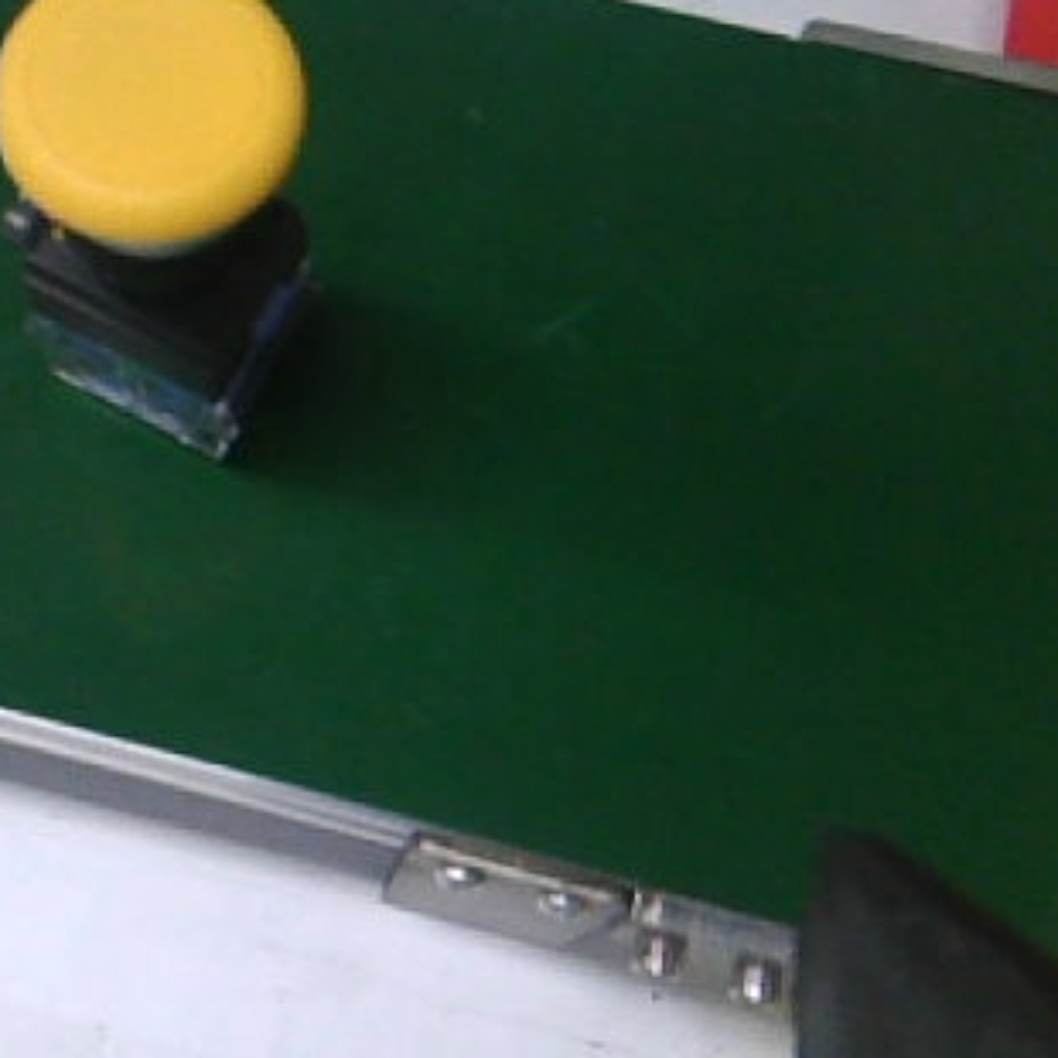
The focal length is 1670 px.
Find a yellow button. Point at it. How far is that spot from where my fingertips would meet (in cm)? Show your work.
Where the fingertips would meet: pixel (303, 984), depth ~ 11.7 cm
Yellow button: pixel (151, 87), depth ~ 19.2 cm
Ahead = object depth - fingertip depth = 19.2 - 11.7 = 7.5 cm
Right of the fingertips ~ -1.7 cm
Down from the fingertips ~ -8.3 cm
Distance = sqrt(ahead**2 + right**2 + down**2) = sqrt(7.5**2 + (-1.7)**2 + (-8.3)**2) = 11.3 cm
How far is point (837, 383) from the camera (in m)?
0.27
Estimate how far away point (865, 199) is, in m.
0.28
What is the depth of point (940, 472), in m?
0.27
